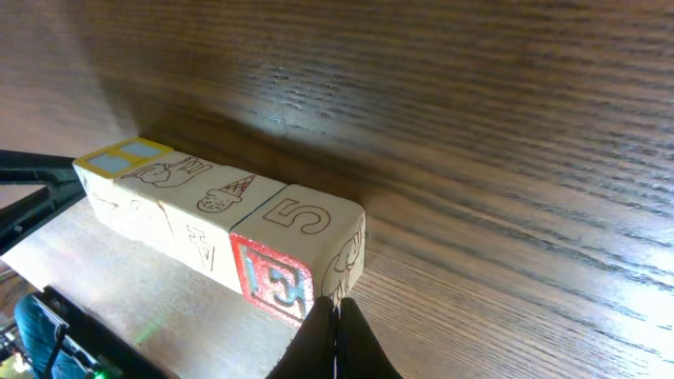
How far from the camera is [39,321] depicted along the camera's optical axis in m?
0.503

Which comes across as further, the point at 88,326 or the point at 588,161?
the point at 88,326

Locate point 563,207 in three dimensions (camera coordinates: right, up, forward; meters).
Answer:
(0.053, -0.005, 0.078)

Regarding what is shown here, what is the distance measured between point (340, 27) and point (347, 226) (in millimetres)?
55

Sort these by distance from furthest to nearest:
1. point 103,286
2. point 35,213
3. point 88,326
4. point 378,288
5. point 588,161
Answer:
point 88,326
point 103,286
point 35,213
point 378,288
point 588,161

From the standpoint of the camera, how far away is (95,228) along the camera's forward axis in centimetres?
26.4

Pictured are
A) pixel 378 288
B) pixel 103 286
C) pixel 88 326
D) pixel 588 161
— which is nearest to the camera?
pixel 588 161

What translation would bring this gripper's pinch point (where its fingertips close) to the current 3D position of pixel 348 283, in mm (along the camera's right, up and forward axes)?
(5, 3, 19)

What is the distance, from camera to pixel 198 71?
0.397 ft

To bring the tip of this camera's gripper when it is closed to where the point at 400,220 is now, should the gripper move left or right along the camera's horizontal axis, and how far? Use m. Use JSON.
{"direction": "right", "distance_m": 0.021}

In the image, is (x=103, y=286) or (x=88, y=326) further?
(x=88, y=326)

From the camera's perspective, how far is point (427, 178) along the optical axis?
0.305 feet

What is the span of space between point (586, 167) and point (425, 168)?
35mm

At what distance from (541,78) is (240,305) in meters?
0.178

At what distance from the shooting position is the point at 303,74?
0.099m

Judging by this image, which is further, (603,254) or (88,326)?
(88,326)

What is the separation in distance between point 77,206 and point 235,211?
0.227 meters

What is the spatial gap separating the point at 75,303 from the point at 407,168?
537 millimetres

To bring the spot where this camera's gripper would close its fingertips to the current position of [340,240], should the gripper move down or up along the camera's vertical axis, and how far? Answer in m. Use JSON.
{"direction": "up", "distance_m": 0.020}

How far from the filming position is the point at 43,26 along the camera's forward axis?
0.540 feet

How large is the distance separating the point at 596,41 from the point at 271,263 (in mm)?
90

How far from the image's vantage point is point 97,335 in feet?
1.404

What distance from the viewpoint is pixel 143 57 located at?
13.4 cm

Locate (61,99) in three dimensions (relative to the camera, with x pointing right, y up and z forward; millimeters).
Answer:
(-154, 50, 192)

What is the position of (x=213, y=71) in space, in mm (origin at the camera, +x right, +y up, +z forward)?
(-42, 40, 117)

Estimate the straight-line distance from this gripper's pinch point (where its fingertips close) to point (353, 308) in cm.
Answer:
1.3

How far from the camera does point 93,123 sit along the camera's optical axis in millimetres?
184
